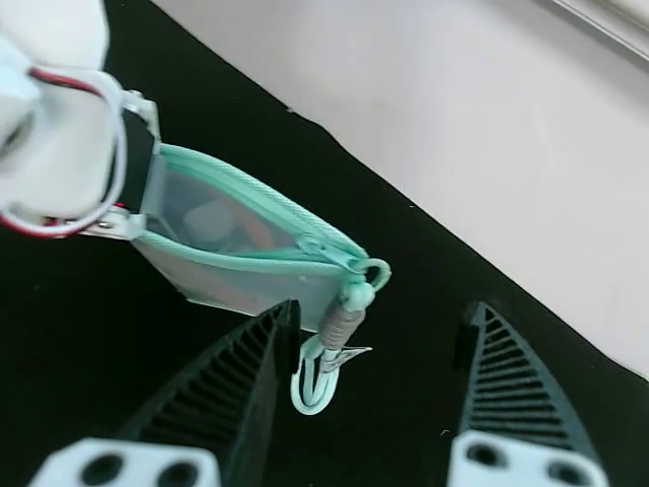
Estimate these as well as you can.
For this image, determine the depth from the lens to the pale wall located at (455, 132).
Seen from the camera, the pale wall located at (455, 132) lies at a depth of 38.9 centimeters.
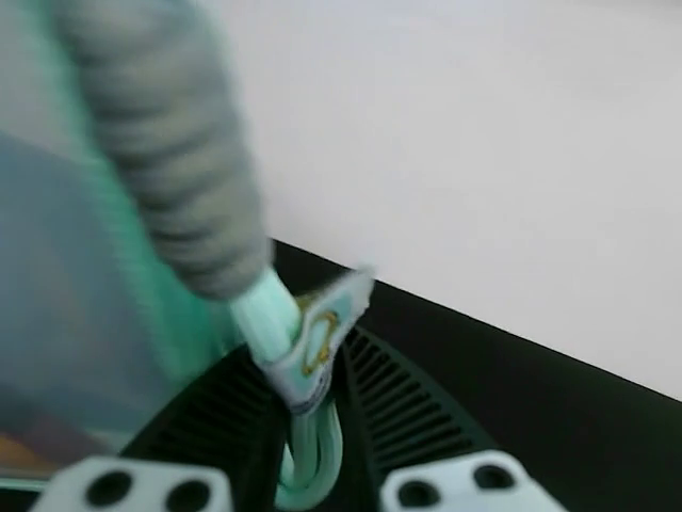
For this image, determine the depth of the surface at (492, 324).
Seen from the camera, the surface at (492, 324) lies at a depth of 30.6 centimeters.
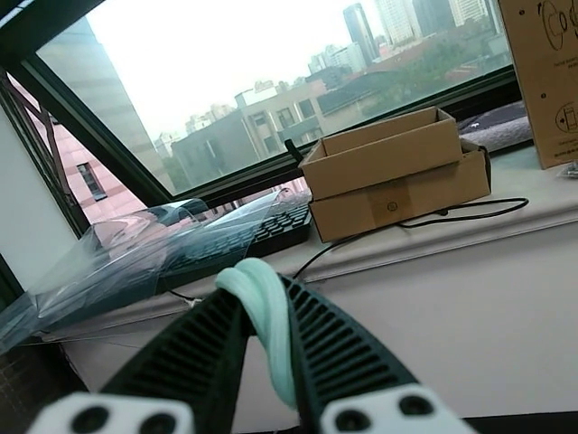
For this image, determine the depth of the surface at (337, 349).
Seen from the camera, the surface at (337, 349) lies at a depth of 9.5 centimeters.
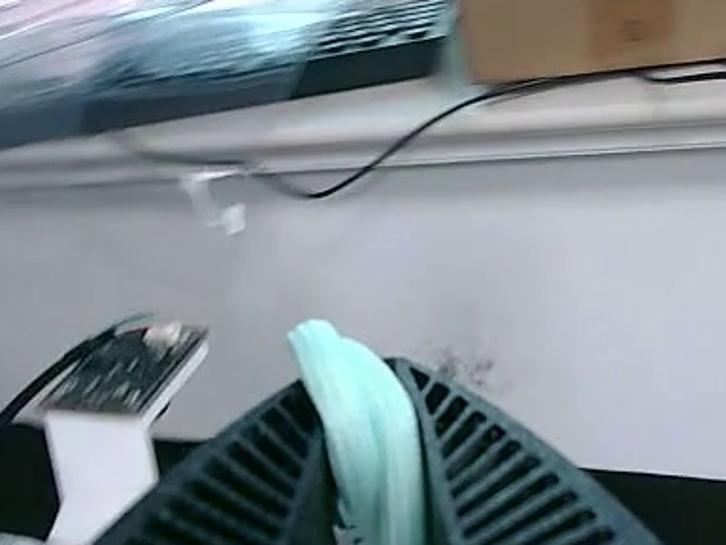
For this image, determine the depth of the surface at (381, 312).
Seen from the camera, the surface at (381, 312) lies at a depth of 50.7 centimeters.
